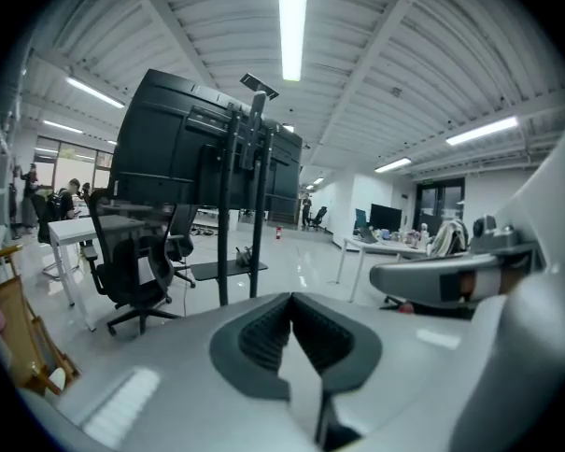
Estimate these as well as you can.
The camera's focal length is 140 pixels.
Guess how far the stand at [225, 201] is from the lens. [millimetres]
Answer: 620 mm.
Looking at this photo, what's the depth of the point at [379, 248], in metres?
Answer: 1.403 m.
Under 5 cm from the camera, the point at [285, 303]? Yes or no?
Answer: No.
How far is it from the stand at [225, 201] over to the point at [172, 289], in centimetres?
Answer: 140.4 cm.
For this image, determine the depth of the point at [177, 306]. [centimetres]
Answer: 106.2 cm.
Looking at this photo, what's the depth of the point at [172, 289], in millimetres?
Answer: 1255 mm.
